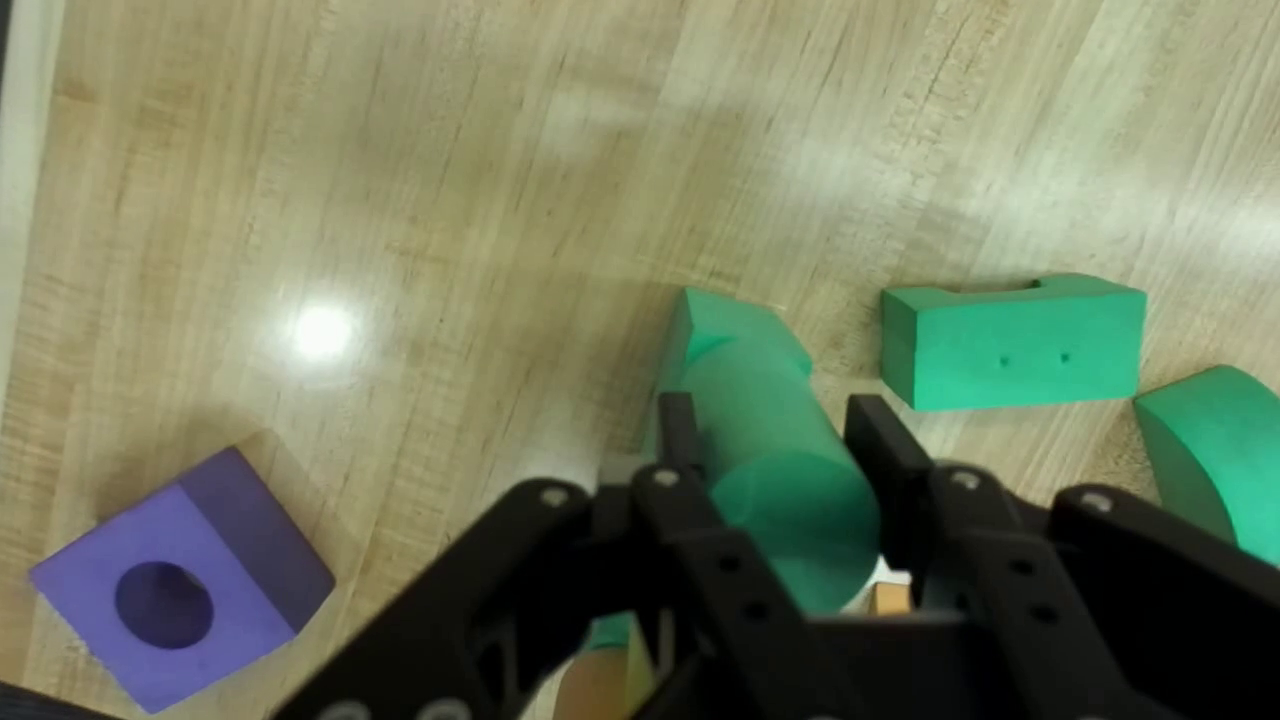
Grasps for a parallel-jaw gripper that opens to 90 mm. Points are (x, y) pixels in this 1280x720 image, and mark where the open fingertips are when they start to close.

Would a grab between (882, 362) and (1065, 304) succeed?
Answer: No

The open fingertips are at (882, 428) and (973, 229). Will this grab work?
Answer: Yes

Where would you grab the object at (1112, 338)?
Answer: [[908, 419], [1075, 236]]

